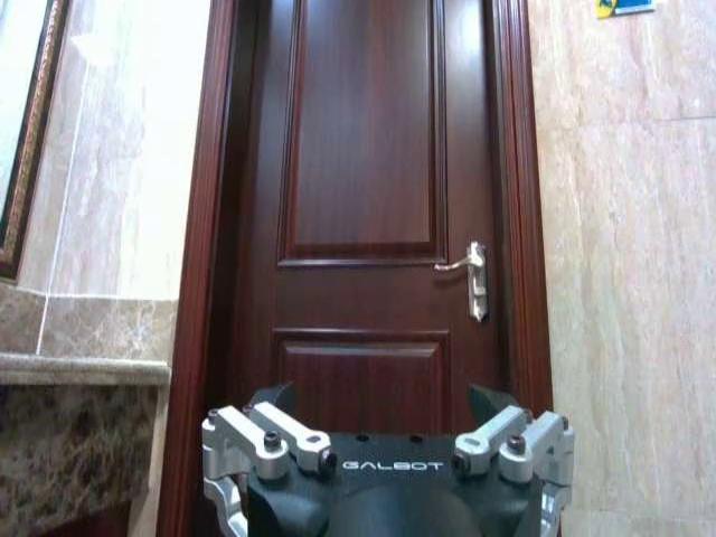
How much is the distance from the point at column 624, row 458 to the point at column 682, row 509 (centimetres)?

The straight-line distance between the point at column 624, row 458 and the point at column 682, row 509 is 11 cm.

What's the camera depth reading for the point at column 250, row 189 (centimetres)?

The distance between the lens and the point at column 250, row 189 is 101 cm.

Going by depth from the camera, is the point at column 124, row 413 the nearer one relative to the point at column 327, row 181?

Yep

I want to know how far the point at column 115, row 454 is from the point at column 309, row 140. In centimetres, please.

A straight line from the point at column 115, row 454 to the point at column 309, row 140 would be 71 cm long.

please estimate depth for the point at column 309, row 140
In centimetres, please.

From the lens, the point at column 309, row 140 is about 101 cm away.

